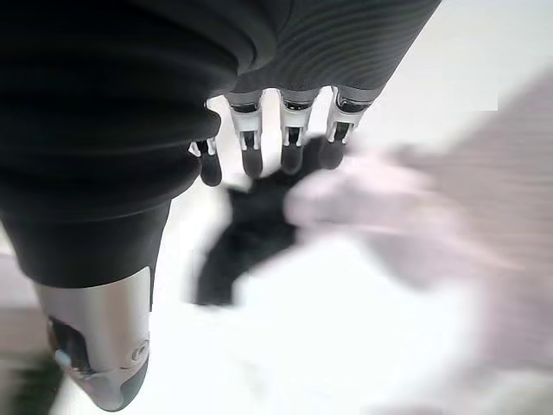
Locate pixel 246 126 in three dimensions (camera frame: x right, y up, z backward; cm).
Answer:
(-0.9, 4.9, -14.1)

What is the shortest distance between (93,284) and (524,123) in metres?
0.382

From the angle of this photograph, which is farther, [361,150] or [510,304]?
[361,150]

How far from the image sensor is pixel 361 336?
311 mm

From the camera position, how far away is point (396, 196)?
1.104 ft

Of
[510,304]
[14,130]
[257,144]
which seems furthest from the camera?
[510,304]

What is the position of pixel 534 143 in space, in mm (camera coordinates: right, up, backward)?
(261, 75, -260)

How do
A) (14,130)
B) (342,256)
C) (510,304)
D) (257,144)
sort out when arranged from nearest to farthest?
(14,130) → (257,144) → (510,304) → (342,256)

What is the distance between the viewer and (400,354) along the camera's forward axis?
28.3cm

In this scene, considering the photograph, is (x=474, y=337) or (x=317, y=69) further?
(x=474, y=337)

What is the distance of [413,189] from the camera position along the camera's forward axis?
324mm

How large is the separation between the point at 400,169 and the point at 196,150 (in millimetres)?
291

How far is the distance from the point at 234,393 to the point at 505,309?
13.99 inches

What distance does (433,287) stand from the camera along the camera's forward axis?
0.280 metres

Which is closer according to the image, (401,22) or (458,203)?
(401,22)

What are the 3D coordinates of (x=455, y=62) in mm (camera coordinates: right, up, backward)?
(247, 203, -349)

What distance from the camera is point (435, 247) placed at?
0.946ft

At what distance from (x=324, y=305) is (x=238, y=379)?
0.603 ft

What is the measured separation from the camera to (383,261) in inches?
12.63

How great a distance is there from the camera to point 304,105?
0.124 metres

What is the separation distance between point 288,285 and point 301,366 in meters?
0.106

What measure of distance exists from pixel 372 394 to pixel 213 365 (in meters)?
0.266

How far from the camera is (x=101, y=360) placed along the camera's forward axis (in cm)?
7.2
